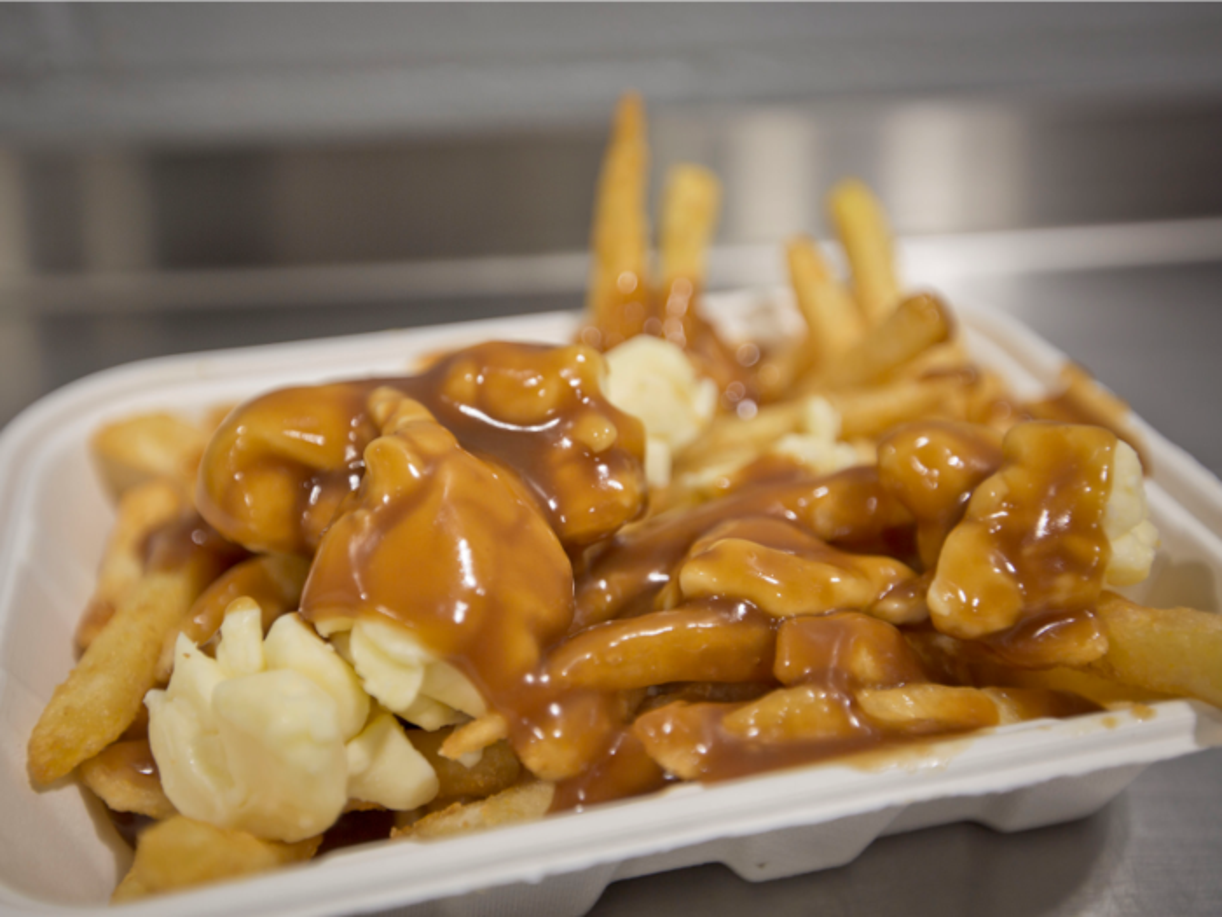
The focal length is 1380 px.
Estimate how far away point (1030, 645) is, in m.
0.190
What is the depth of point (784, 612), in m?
0.190
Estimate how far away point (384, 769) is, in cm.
18.5
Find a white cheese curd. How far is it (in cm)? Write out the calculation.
Pixel: (274, 732)
Edge pixels: (149, 694), (435, 788)
Span in pixels = √((435 − 149)² + (788 − 694)²) = 301 px
Physical span ≈ 4.0 cm
Distance from the camera = focal length × physical span ÷ span in pixels = 1380 × 4.0 ÷ 301 = 18.3 cm
